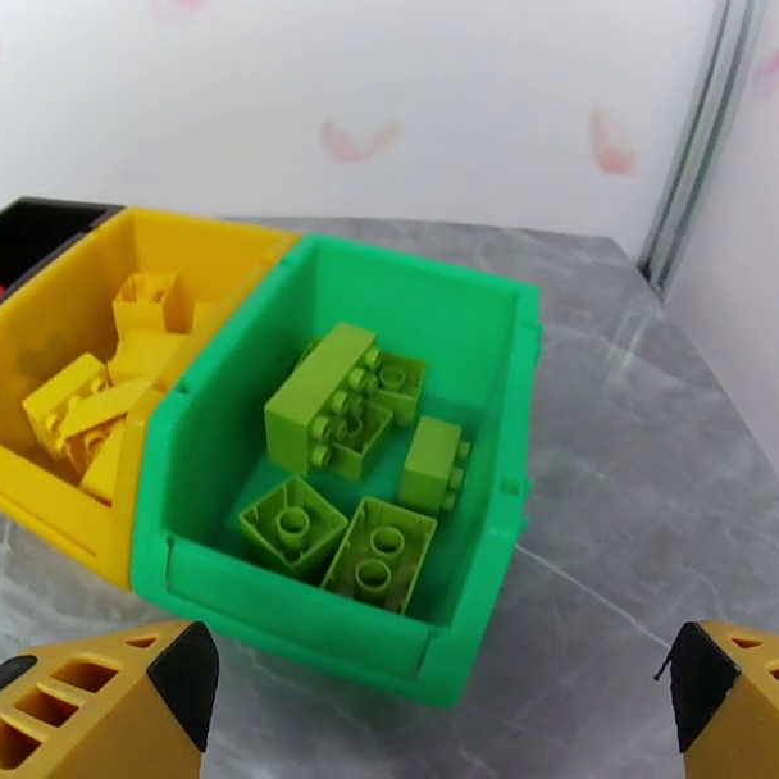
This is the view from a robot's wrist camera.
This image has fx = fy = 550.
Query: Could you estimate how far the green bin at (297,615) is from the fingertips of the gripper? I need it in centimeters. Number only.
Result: 8.4
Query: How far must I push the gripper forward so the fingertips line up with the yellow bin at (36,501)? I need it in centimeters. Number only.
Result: 6.9
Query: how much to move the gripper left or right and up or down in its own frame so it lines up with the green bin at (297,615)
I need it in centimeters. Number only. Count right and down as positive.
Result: [-4.6, 4.9]
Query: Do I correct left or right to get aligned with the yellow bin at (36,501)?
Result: left
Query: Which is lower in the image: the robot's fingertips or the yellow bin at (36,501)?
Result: the robot's fingertips
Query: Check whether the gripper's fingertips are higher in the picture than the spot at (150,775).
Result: yes
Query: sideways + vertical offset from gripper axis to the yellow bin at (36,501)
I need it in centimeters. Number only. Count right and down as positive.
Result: [-16.1, 2.9]
